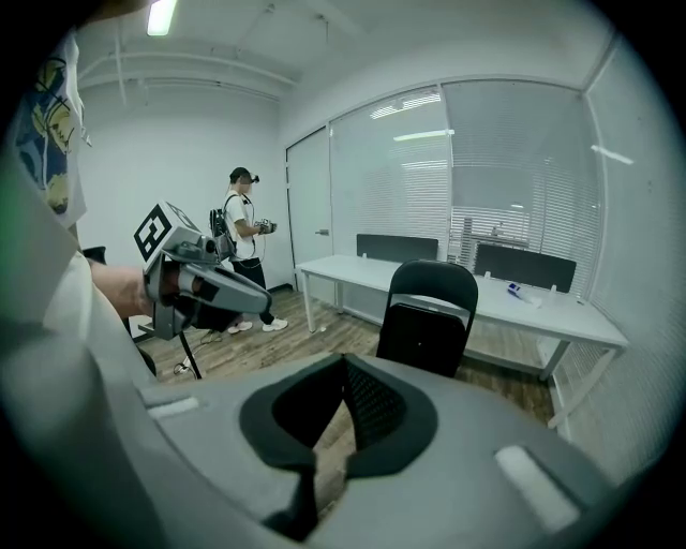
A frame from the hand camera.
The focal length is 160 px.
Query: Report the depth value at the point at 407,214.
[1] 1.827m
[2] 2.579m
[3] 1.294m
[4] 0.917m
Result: 3
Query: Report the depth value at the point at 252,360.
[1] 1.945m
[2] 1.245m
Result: 2
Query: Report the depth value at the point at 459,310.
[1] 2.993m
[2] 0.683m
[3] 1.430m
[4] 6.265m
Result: 2
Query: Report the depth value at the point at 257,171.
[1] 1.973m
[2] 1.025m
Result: 1
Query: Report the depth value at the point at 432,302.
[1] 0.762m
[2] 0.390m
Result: 1
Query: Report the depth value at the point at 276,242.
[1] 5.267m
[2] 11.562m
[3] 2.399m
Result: 3
